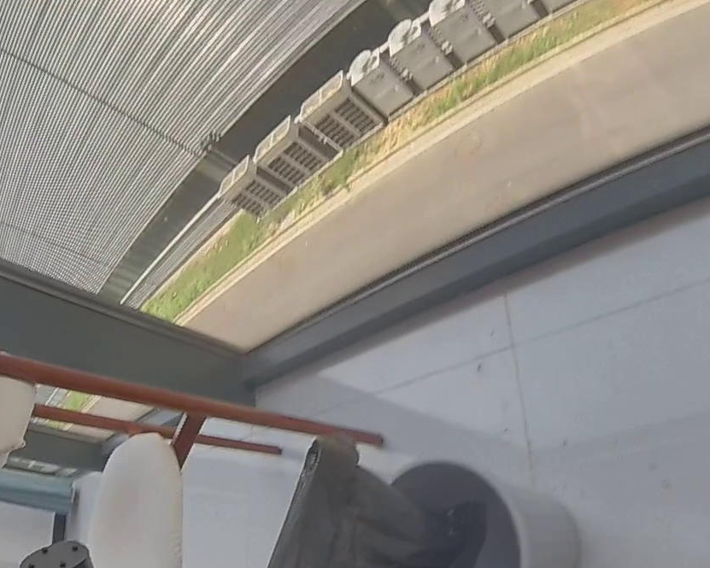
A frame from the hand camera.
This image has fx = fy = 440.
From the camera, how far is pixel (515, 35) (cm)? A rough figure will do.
About 52 cm

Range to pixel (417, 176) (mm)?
About 735 mm

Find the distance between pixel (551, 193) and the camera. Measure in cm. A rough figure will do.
About 73 cm

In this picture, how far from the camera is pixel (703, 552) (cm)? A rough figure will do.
About 38 cm

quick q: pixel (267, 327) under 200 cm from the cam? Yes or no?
Yes

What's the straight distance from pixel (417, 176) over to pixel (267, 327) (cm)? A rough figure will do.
About 60 cm

